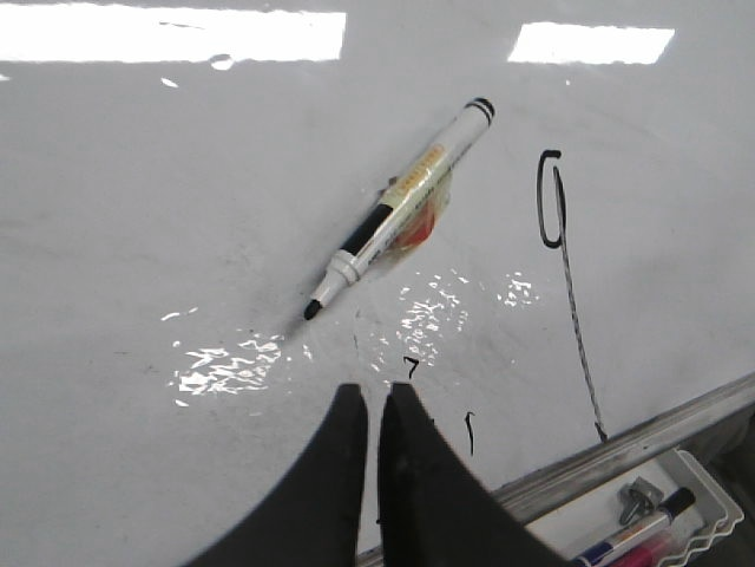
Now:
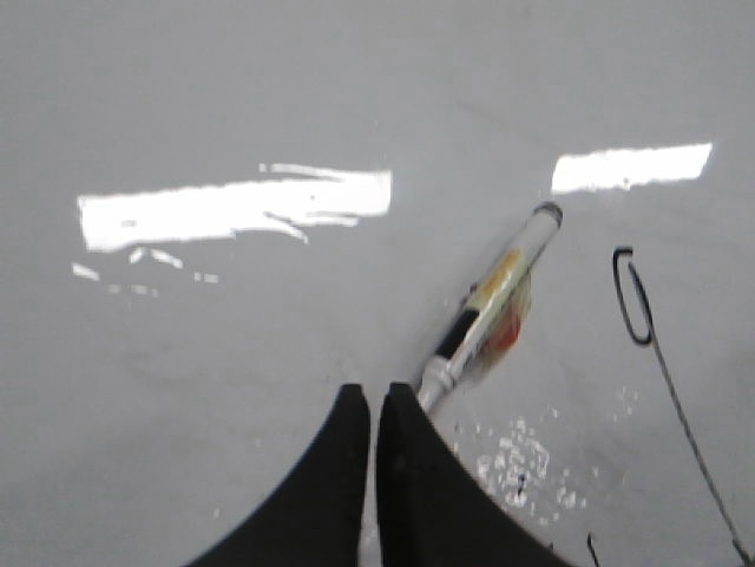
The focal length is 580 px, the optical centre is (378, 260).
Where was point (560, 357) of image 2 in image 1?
[470, 253]
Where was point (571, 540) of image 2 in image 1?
[451, 416]
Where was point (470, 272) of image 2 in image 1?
[392, 162]
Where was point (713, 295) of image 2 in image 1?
[630, 202]
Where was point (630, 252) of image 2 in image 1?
[558, 155]
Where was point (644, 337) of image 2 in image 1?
[555, 240]
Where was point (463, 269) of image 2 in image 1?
[385, 159]
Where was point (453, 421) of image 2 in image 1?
[355, 309]
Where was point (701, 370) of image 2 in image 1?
[602, 273]
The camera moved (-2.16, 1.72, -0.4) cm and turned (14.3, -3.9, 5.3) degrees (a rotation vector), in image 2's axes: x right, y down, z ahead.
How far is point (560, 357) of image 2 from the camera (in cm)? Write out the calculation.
Match in image 1: (470, 253)
Lens distortion: small
With the camera's turn undone = (470, 253) rotated by (-14.3, 3.9, -5.3) degrees = (520, 390)
Disparity in x = 520 − 560 = -40 px
Pixels from centre = 520 − 378 = 142 px
Depth = (focal length × move right − pixels from centre × move ahead) ÷ disparity = (580 × (-2.16) − 142 × (-0.4)) ÷ (-40) = (-1252.8 − (-56.8)) ÷ (-40) = -1196 ÷ (-40) = 29.9 cm
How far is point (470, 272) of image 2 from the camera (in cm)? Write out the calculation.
Match in image 1: (392, 162)
Lens distortion: small
With the camera's turn undone = (392, 162) rotated by (-14.3, 3.9, -5.3) degrees = (429, 305)
Disparity in x = 429 − 470 = -41 px
Pixels from centre = 429 − 378 = 51 px
Depth = (focal length × move right − pixels from centre × move ahead) ÷ disparity = (580 × (-2.16) − 51 × (-0.4)) ÷ (-41) = (-1252.8 − (-20.4)) ÷ (-41) = -1232.4 ÷ (-41) = 30.1 cm
